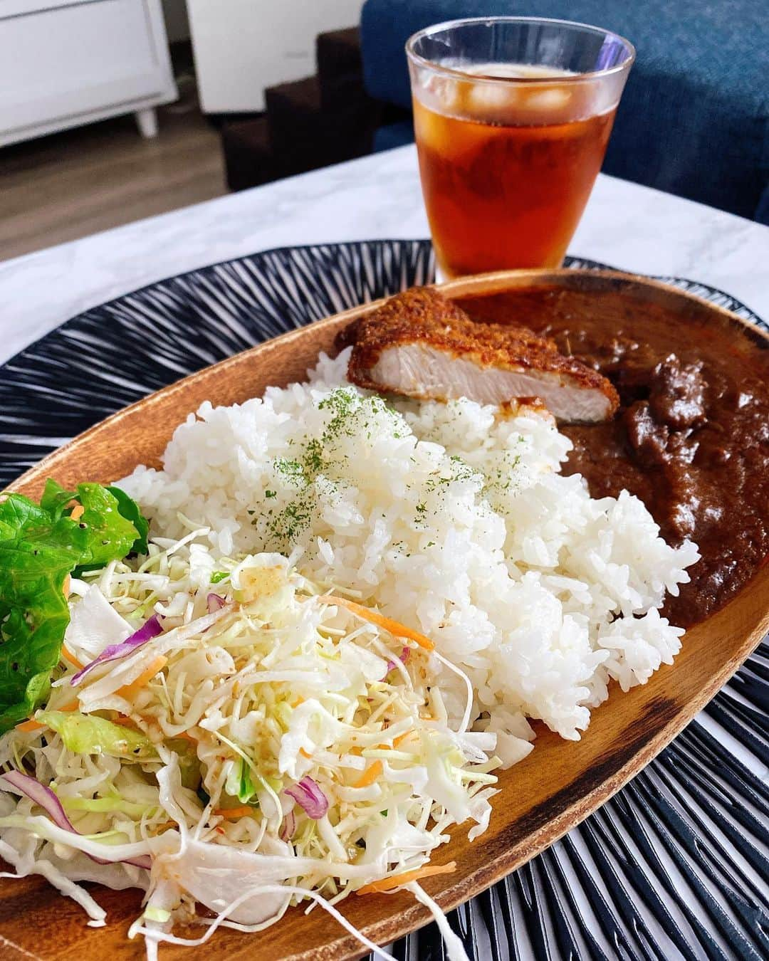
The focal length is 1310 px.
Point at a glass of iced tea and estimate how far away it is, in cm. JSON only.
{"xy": [511, 134], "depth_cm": 44.5}
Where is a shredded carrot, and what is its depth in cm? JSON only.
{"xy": [379, 621], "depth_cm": 33.2}
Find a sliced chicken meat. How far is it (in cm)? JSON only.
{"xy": [468, 359], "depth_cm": 40.5}
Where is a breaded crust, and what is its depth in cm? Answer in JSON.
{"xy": [456, 341], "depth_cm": 40.9}
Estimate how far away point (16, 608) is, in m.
0.315
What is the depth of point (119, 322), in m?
0.488
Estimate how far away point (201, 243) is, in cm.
55.4
